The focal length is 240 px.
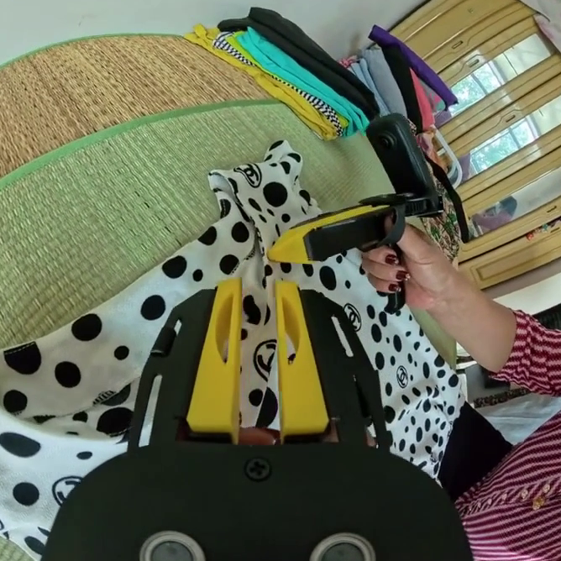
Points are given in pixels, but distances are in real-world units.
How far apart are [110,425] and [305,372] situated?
0.13 meters

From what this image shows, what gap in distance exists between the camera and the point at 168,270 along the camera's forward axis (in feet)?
0.55

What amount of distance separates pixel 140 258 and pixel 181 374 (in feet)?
0.44

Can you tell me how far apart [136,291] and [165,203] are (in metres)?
0.09

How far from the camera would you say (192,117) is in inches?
9.87

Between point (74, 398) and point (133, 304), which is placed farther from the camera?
point (133, 304)

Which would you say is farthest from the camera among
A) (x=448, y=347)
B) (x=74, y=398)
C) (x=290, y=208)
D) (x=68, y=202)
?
(x=448, y=347)

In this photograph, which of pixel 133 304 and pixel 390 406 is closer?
pixel 133 304

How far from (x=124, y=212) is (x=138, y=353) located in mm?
116

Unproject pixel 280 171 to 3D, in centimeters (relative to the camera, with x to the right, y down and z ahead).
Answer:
(0.1, -13.0, 26.6)

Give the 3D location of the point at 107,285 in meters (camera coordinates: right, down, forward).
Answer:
(-0.126, 0.002, 0.143)

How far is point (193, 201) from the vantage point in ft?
0.69

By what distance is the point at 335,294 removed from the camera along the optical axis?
29.2 centimetres

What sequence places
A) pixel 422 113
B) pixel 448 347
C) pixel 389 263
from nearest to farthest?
pixel 389 263 < pixel 448 347 < pixel 422 113

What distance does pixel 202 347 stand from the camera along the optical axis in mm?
81

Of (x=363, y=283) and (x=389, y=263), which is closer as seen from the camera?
(x=389, y=263)

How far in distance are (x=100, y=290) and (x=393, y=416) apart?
38.0cm

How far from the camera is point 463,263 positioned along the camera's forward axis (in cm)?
152.4

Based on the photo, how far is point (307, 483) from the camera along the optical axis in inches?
1.66

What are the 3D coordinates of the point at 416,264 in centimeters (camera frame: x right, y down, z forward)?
(12.7, -1.5, 20.0)

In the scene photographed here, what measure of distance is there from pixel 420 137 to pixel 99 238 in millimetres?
1226

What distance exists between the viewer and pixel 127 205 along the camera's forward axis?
170 mm

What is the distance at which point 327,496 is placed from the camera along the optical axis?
3.9 cm
